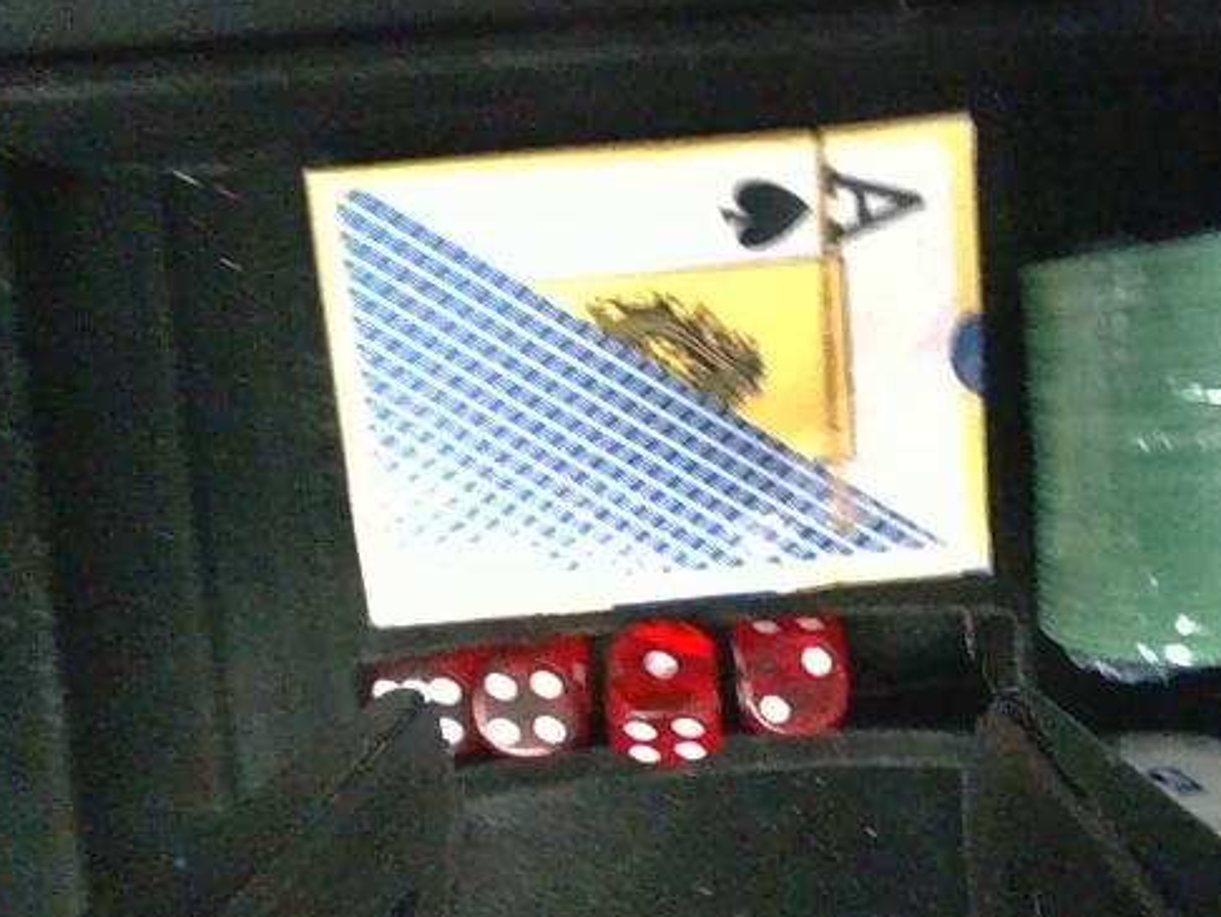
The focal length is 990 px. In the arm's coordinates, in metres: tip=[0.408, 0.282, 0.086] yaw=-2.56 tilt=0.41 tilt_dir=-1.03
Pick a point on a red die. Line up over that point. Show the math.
Red die: pixel (664, 717)
Where the gripper would land: (704, 607)
Error right in the picture ≈ -0.006 m
Error up in the picture ≈ -0.018 m
Picture right, in the arm's axes = (cos(yaw), sin(yaw)) = (cos(-2.56), sin(-2.56)) = (-0.836, -0.549)
Picture up, in the arm's axes = (-sin(yaw), cos(yaw)) = (0.549, -0.836)
Move = error right × picture right + error up × picture up = -0.006 × (-0.836, -0.549) + (-0.018) × (0.549, -0.836) = (-0.005, 0.018) m
Target = tip + move = (0.408, 0.282) + (-0.005, 0.018) = (0.403, 0.300) m
Length of the move = √((-0.005)² + 0.018²) = 0.019 m
Already lined up (within 0.02 m)? 0.019 < 0.02, so yes
